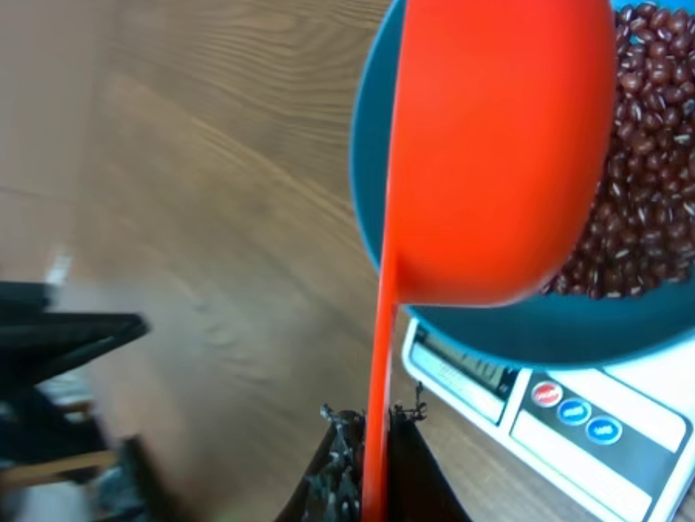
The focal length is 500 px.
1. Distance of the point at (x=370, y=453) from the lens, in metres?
0.070m.
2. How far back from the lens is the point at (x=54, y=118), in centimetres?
78.8cm.
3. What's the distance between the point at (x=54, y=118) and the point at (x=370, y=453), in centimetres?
87.8cm.
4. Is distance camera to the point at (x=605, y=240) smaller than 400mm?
Yes.
